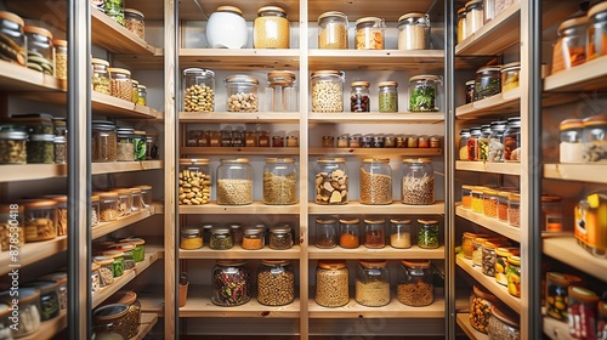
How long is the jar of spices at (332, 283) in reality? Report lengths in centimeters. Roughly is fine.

20

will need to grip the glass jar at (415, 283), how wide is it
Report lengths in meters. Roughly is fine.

0.15

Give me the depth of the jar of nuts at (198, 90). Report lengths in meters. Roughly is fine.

2.21

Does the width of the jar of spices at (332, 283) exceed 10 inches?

No.

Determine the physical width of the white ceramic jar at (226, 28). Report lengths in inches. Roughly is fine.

7

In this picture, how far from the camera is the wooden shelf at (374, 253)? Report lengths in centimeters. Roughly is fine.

222

